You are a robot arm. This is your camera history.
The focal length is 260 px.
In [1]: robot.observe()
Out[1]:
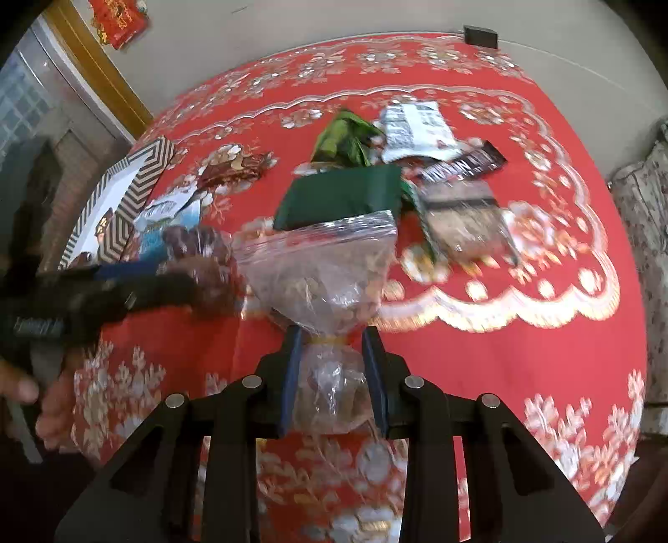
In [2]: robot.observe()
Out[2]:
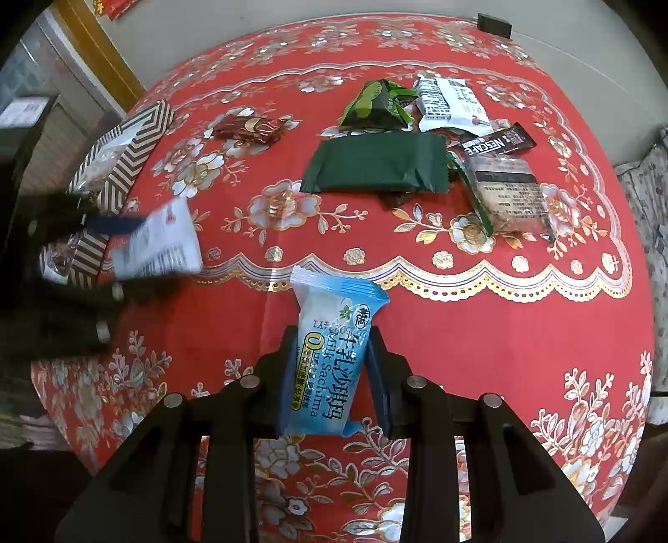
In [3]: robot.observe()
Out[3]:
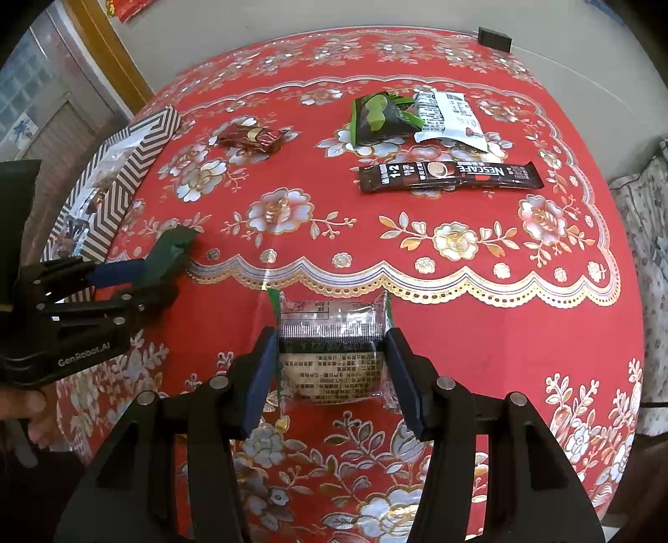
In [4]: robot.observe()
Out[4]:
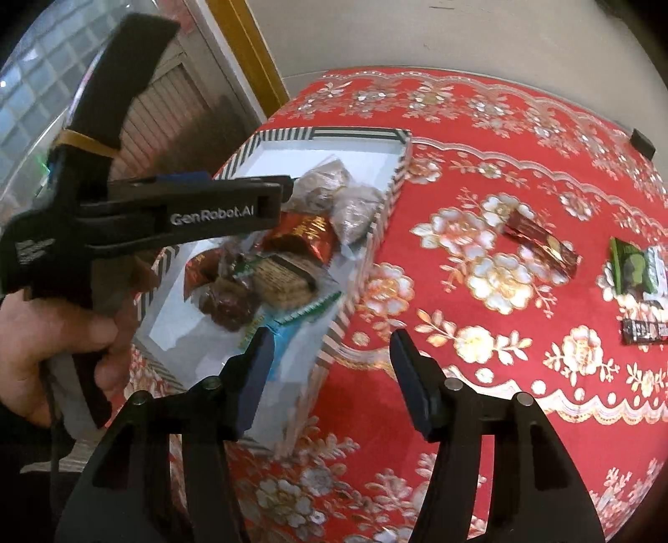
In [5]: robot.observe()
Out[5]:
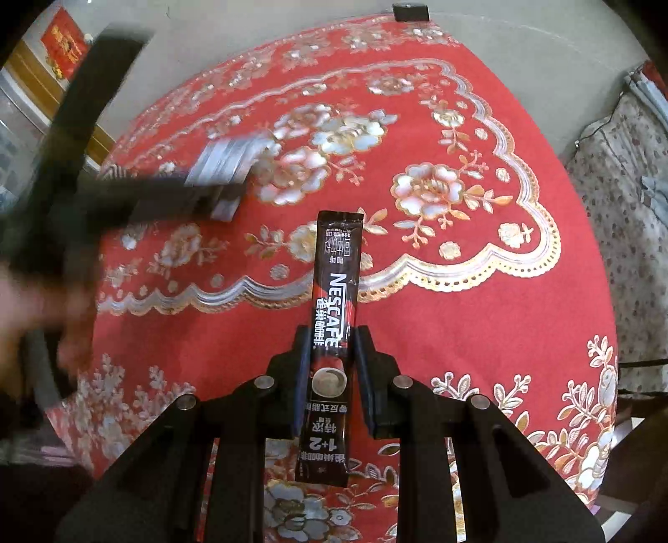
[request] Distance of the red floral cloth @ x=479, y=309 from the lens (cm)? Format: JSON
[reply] {"result_cm": 11.9}
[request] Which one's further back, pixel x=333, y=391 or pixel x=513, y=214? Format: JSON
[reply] {"result": "pixel x=513, y=214"}
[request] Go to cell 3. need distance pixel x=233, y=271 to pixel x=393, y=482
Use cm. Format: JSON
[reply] {"result_cm": 16.7}
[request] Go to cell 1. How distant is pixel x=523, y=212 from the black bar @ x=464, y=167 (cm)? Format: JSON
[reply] {"result_cm": 5.6}
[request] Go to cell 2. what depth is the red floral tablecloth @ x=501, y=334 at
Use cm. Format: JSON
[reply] {"result_cm": 11.5}
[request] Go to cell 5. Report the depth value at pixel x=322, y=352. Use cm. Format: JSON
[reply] {"result_cm": 11.3}
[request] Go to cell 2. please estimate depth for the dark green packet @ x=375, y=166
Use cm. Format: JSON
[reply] {"result_cm": 14.7}
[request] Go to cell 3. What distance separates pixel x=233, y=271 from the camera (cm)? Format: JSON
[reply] {"result_cm": 16.9}
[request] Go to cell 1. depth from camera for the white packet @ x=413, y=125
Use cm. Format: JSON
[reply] {"result_cm": 17.5}
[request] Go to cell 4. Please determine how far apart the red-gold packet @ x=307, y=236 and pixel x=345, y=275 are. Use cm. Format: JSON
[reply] {"result_cm": 4.6}
